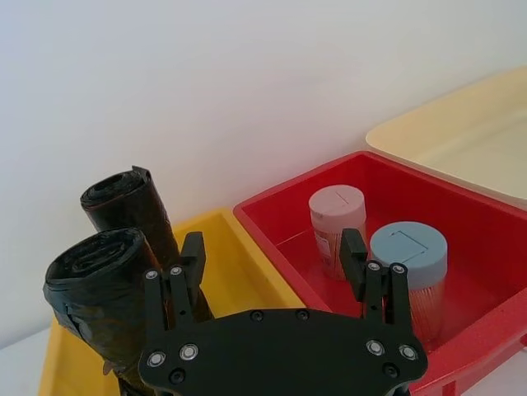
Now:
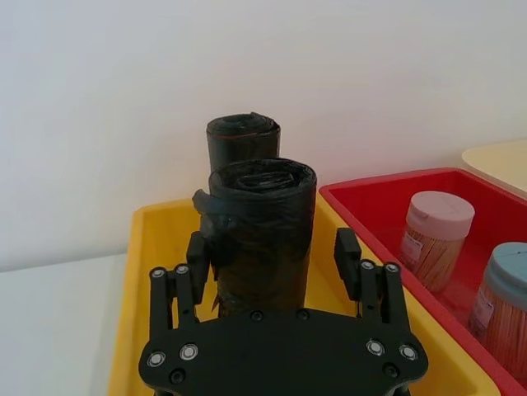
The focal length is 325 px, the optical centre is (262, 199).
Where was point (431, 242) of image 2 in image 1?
[333, 237]
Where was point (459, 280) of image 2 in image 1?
hidden
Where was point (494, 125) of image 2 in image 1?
[389, 101]
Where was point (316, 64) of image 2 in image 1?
[191, 98]
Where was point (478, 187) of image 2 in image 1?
[380, 166]
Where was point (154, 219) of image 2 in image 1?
hidden
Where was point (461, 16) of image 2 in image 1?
[317, 17]
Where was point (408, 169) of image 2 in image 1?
[321, 163]
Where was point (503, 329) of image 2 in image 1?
hidden
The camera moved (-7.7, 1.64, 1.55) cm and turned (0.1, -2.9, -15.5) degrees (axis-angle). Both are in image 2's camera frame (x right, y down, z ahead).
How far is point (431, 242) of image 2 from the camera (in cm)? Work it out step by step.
Match in image 1: (333, 237)
Lens distortion: small
With the camera's turn undone = (333, 237) rotated by (-0.1, 2.9, 15.5) degrees = (337, 258)
Parallax in x = 337 − 431 = -94 px
Pixels from centre = 337 − 262 = 75 px
Depth = (focal length × move right − pixels from centre × move ahead) ÷ parallax = (325 × (-7.7) − 75 × 1.55) ÷ (-94) = (-2502.5 − 116.25) ÷ (-94) = -2618.75 ÷ (-94) = 27.9 cm
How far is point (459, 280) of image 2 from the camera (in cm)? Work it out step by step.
Match in image 1: hidden, so can't triangulate
Depth ≈ 31.5 cm
